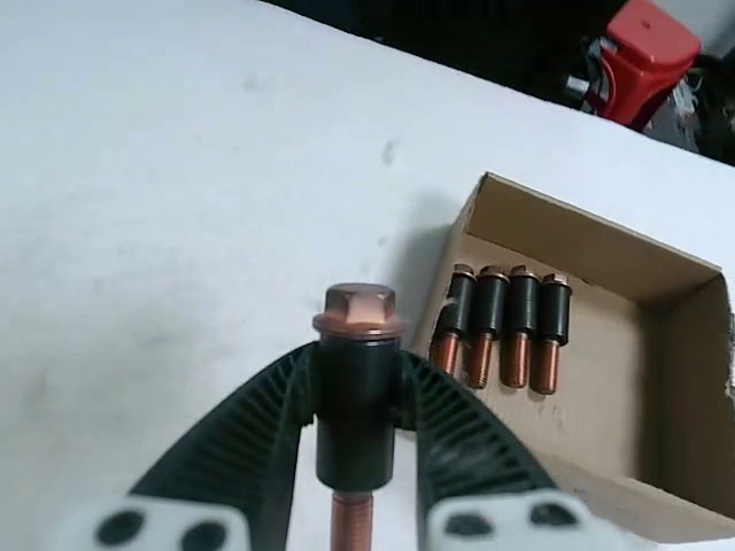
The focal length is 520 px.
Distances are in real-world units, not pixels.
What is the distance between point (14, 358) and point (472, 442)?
231 millimetres

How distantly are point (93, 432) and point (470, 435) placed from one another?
196mm

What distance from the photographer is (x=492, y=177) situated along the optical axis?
292mm

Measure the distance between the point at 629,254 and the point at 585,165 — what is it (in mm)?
132

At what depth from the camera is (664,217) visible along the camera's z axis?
1.302ft

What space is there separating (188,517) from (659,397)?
0.965 ft

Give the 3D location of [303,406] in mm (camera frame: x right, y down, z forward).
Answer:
(-17, 29, 116)

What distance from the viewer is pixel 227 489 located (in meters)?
0.083

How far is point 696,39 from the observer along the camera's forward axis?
124.9cm

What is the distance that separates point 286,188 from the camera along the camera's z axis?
0.327 m

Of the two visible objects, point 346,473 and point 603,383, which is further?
point 603,383

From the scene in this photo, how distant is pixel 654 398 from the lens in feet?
0.978

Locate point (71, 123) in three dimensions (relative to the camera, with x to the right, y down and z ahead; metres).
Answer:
(-0.189, -0.093, 0.317)

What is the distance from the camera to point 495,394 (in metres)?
0.277

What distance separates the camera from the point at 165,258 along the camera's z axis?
0.919ft

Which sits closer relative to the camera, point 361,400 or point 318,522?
point 361,400

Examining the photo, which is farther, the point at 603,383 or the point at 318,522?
the point at 603,383

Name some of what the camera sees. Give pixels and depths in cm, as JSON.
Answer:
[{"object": "black sleeve", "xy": [355, 419], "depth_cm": 12.2}]
